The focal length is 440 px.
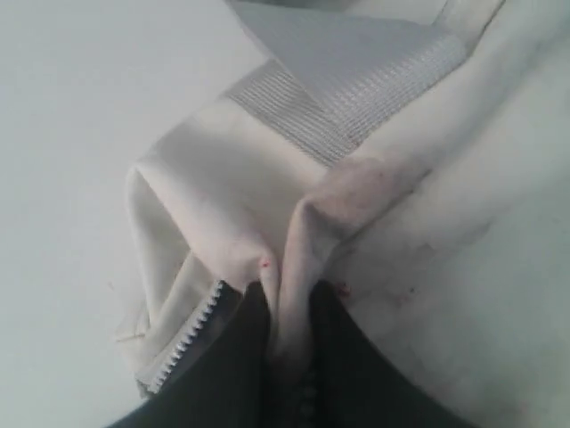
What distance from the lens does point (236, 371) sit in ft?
0.245

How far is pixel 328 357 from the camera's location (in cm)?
8.1

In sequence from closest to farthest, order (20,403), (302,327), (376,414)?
(376,414) → (302,327) → (20,403)

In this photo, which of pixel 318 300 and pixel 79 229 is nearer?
pixel 318 300

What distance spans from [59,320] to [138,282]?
0.038 meters

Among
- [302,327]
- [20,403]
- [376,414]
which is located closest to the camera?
[376,414]

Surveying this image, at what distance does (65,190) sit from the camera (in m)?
0.218

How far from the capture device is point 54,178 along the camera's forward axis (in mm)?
218

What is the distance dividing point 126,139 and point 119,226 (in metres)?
0.046

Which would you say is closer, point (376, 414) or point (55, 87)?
point (376, 414)

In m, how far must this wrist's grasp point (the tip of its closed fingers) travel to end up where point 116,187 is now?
0.139

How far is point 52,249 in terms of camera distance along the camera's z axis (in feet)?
0.693

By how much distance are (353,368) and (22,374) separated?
0.603 feet

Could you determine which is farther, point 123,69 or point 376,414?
point 123,69

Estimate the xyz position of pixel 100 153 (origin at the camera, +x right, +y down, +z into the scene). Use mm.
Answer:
(-93, -21, 225)

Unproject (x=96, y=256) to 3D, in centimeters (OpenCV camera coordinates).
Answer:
(-9.1, 3.0, 21.4)

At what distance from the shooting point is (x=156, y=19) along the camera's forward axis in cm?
24.6

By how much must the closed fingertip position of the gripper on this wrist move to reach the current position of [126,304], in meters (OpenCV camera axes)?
(-0.077, 0.021, 0.092)

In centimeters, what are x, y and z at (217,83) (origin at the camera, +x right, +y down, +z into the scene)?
(-3.7, -6.2, 24.5)

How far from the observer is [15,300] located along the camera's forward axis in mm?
204

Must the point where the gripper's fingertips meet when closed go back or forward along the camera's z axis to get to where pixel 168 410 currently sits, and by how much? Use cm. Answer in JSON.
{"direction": "back", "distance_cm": 5.7}

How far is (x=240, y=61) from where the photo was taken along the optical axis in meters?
0.250

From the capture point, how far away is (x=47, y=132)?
22.2 cm

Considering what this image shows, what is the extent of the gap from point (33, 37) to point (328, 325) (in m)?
0.225

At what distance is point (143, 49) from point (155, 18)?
0.020m

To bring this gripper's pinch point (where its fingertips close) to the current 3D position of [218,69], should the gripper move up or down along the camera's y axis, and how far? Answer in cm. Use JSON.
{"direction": "up", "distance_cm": 10.2}

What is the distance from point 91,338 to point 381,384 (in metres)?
0.174
